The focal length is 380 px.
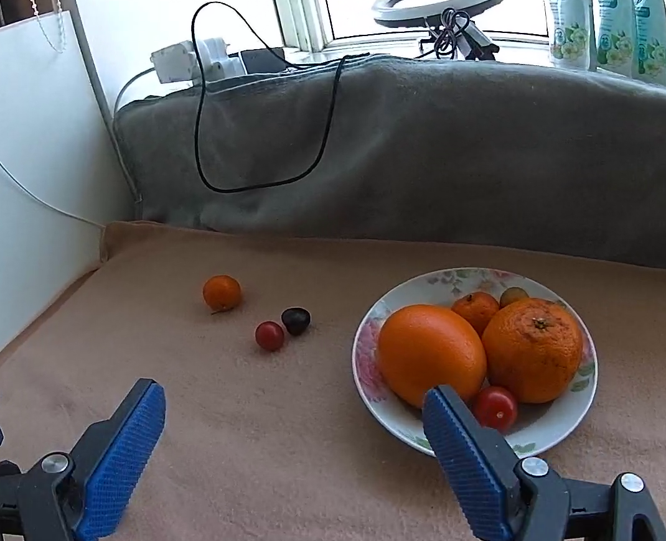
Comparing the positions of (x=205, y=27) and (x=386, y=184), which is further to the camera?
(x=205, y=27)

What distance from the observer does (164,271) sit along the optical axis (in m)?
0.451

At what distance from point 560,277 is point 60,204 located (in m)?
0.606

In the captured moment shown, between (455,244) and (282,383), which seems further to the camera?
(455,244)

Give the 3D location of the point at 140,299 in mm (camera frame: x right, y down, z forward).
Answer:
(-226, 33, 411)

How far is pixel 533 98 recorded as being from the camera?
26.6 centimetres

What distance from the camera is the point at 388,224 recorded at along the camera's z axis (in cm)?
38.3

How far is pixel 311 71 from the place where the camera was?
1.148 ft

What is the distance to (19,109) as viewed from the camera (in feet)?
1.095

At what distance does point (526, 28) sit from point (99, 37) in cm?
102.2

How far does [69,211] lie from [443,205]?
478mm

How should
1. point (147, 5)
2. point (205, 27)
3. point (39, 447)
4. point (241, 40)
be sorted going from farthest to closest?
point (241, 40) > point (205, 27) > point (147, 5) > point (39, 447)

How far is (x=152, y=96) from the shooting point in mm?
462

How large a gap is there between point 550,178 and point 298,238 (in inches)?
10.94

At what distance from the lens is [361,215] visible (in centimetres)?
38.5

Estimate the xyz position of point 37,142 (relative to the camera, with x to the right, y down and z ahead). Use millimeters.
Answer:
(-379, -175, 372)

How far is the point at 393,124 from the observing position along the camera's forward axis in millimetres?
321
